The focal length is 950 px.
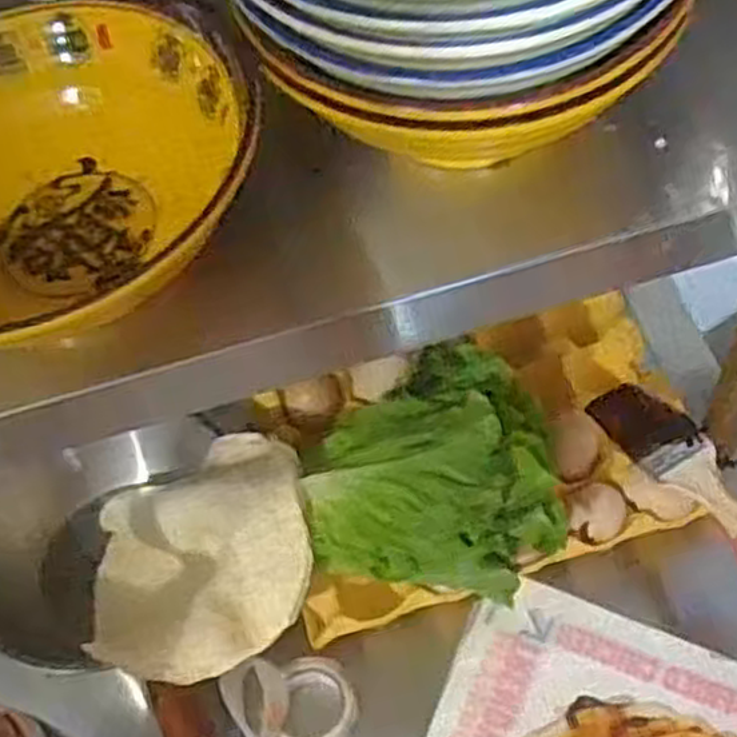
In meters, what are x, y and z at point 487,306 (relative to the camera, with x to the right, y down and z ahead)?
(0.105, -0.052, 0.827)

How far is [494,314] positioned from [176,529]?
36.0cm

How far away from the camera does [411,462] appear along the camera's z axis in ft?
1.757

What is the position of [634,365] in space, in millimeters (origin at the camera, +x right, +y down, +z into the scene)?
(186, -1, 652)

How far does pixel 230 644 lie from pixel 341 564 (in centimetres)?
7.7

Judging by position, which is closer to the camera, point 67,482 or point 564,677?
point 564,677

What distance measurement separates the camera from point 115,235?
0.438m

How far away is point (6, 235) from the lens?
1.456ft

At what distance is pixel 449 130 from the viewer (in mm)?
418

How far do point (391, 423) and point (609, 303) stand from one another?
21.2 centimetres

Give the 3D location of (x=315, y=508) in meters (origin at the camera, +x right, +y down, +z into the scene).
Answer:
(-0.030, 0.081, 0.543)

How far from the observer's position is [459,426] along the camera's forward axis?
1.742 ft

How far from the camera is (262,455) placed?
58.7cm

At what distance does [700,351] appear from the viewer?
2.361 feet

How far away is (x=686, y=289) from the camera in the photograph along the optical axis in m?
0.719

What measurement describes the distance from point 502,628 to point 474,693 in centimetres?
4.4

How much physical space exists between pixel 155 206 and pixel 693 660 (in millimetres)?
397

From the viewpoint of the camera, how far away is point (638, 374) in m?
0.650

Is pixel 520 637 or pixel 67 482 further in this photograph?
pixel 67 482

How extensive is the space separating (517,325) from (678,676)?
0.271m
